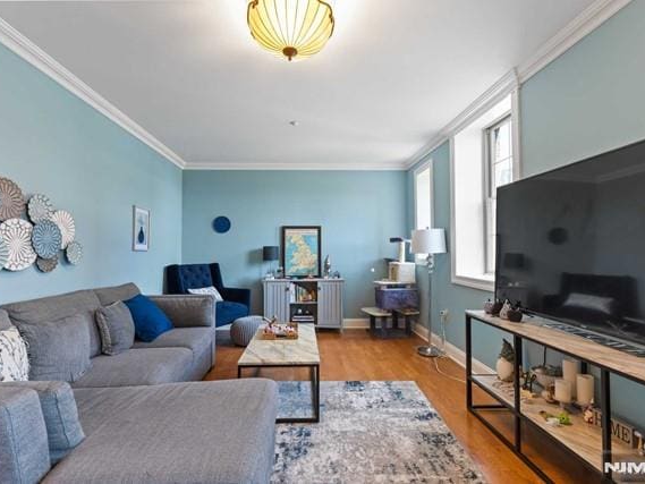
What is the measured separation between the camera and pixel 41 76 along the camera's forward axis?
92.7 inches

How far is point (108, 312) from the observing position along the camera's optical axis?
8.15 ft

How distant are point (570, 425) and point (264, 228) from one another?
13.9 feet

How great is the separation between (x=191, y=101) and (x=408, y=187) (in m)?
3.44

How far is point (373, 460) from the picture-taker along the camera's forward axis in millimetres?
1938

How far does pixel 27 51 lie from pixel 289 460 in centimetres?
303

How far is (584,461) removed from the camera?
5.05ft

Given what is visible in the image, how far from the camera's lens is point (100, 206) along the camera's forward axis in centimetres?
303

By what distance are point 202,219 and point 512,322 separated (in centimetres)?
434

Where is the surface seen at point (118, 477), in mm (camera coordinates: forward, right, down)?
(1121, -676, 780)

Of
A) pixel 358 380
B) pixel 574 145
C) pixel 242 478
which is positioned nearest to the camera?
pixel 242 478

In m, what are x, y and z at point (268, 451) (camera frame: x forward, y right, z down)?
(1.44, -0.23, 0.88)

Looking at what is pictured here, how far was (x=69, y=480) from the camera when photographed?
3.65ft

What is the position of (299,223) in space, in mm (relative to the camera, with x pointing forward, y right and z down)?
(5330, -357, -281)

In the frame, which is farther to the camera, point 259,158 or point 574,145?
point 259,158

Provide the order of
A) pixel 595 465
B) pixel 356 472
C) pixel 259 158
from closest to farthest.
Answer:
pixel 595 465 → pixel 356 472 → pixel 259 158

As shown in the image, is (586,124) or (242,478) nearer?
(242,478)

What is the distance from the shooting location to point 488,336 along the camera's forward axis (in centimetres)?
312

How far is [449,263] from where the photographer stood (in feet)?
12.8

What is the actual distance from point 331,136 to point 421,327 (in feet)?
9.15

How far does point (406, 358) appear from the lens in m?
3.78

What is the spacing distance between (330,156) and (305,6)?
3.34 m
